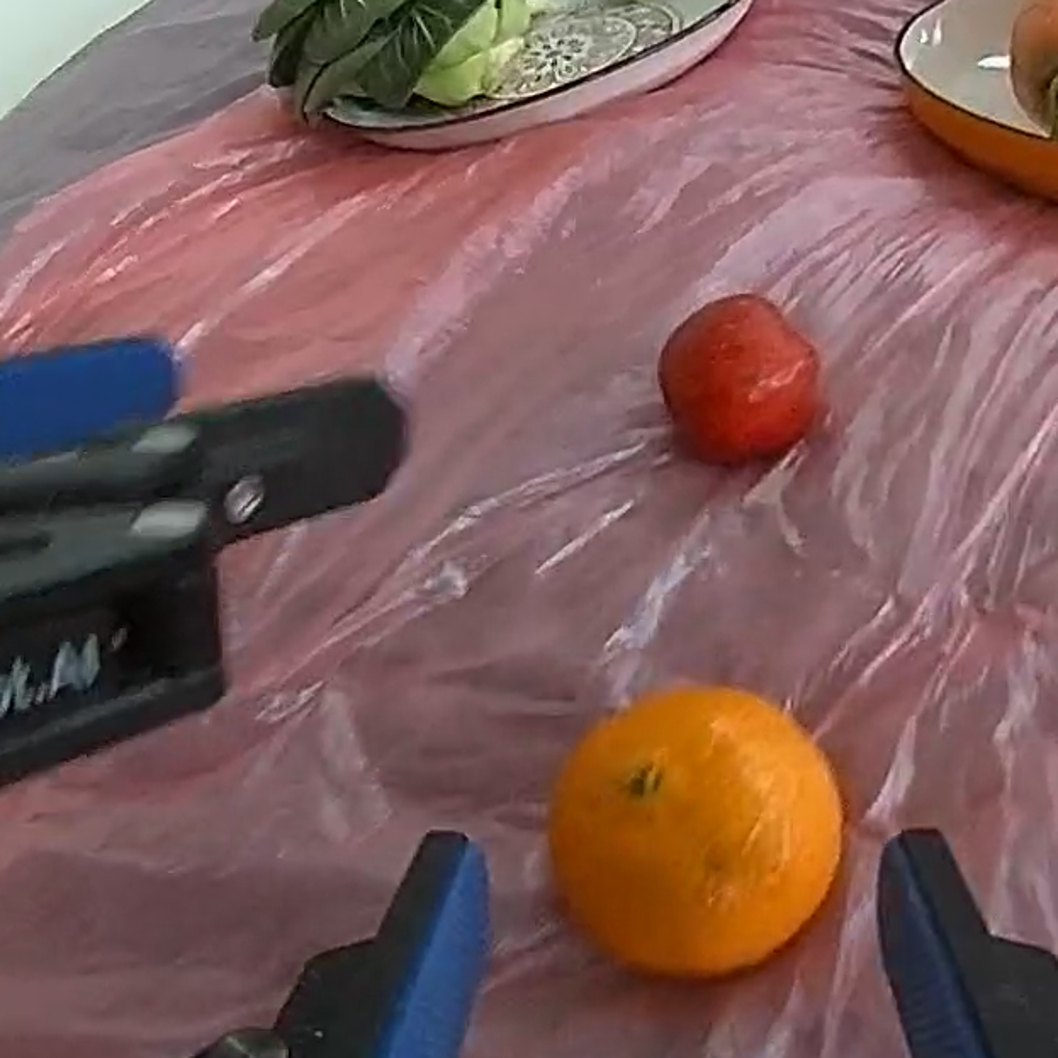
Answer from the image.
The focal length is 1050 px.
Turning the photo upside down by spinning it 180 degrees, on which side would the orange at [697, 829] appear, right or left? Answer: left
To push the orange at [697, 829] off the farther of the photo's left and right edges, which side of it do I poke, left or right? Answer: right
